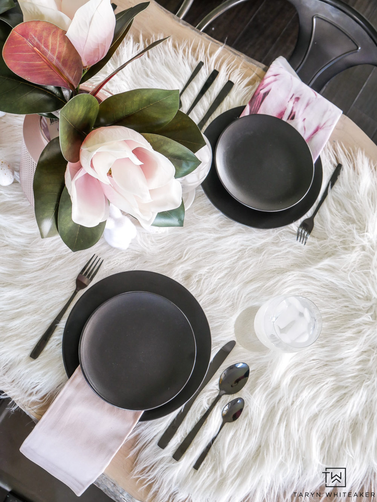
Input: Does the black dinner plate near [149, 286] fit in 49 cm of space side to side? True or false?
Output: True
Input: Not the length, the width: how wide is the blush pink napkin near [78, 435]? No need to be exact. Answer in a sentence.
Output: The blush pink napkin near [78, 435] measures 14 cm across.
Input: Could you tell me how long the black knife near [189, 403] is in the real world? No need to be exact. Answer in a sentence.
Output: The longest measurement of the black knife near [189, 403] is around 24 cm.
Input: What distance separates the pink floral print napkin near [295, 105] from the camera? No need to be exact. Answer in a sentence.
Output: The camera sees the pink floral print napkin near [295, 105] at a depth of 102 cm.
Input: Estimate depth: the black knife near [189, 403]. No need to be exact. Answer in a sentence.
Output: Measured from the camera, the black knife near [189, 403] is 93 cm away.
